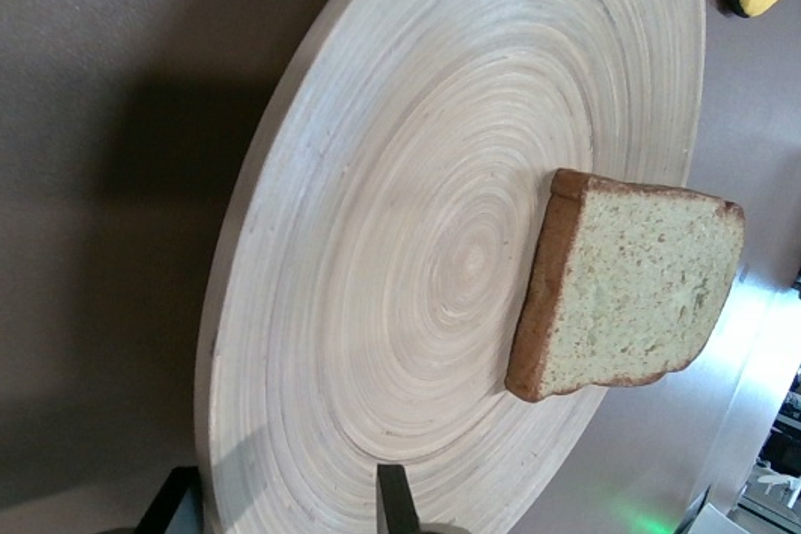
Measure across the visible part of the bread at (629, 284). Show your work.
Real span ~ 10.7 cm
Opposite edges: (605, 385), (654, 185)
Span in the image = sqrt((654 - 605)**2 + (385 - 185)**2) = 206 px
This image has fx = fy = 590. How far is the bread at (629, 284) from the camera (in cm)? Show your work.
Distance = focal length * real span / span in the image = 590 * 10.7 / 206 = 30.6 cm
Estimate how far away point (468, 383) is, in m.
0.280
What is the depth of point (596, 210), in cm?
26.4
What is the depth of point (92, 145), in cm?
14.3
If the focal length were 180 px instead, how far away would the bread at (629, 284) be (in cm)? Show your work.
Distance = focal length * real span / span in the image = 180 * 10.7 / 206 = 9.3 cm
